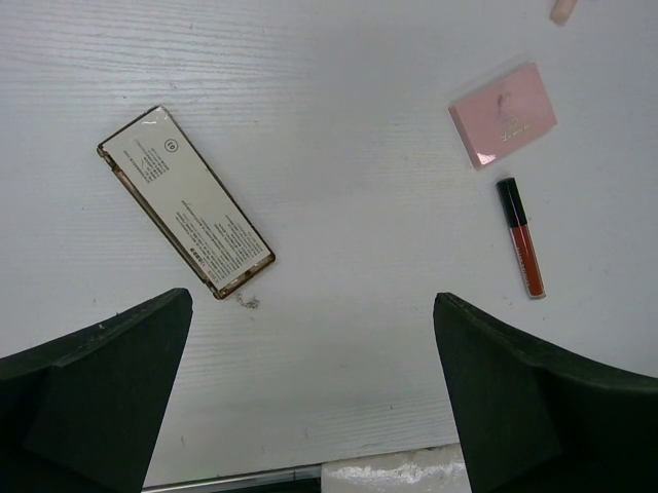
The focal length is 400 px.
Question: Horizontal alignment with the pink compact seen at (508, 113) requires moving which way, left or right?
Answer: Right.

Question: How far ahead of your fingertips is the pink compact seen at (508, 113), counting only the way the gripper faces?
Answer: 7.6 inches.

